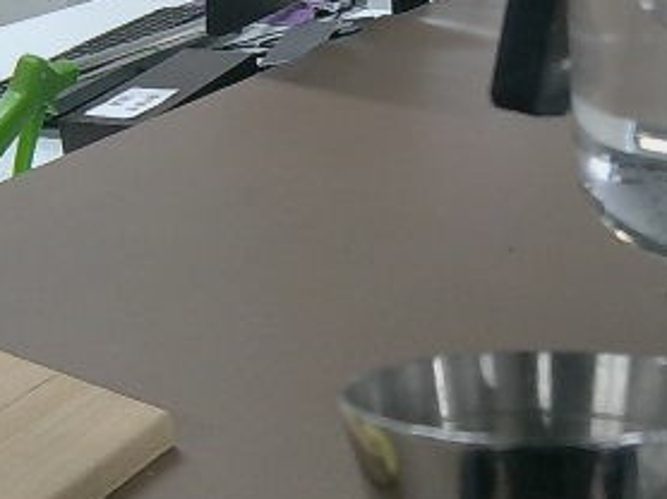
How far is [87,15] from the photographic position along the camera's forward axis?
1601mm

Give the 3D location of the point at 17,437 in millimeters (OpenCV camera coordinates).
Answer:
(-123, 74, 459)

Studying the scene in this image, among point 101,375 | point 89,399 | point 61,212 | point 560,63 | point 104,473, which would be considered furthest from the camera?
point 61,212

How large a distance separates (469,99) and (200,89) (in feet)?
0.964

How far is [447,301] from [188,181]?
242mm

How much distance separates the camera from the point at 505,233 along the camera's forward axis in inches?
25.05

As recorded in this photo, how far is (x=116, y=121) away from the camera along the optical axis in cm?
97.0

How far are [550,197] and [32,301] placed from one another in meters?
0.305

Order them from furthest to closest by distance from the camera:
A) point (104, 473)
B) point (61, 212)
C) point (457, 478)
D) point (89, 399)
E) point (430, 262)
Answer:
1. point (61, 212)
2. point (430, 262)
3. point (89, 399)
4. point (104, 473)
5. point (457, 478)

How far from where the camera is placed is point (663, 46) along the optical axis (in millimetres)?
135

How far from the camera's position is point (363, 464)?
0.404ft

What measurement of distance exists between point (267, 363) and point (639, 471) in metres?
0.423

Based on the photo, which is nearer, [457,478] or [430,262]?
[457,478]

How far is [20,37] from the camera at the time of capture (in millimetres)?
1508

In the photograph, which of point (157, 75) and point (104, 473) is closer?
point (104, 473)

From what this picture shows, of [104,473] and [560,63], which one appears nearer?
[560,63]

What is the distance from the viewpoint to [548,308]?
55.4 cm

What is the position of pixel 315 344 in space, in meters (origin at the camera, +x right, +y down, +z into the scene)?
(-0.008, 0.045, 0.540)

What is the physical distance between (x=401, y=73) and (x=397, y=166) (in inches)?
8.42

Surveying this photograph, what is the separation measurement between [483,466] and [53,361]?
460mm

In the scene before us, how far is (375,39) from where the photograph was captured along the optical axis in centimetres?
104.1

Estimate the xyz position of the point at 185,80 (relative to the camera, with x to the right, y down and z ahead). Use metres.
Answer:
(-0.138, -0.160, 1.071)

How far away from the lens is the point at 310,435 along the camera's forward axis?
1.551 feet
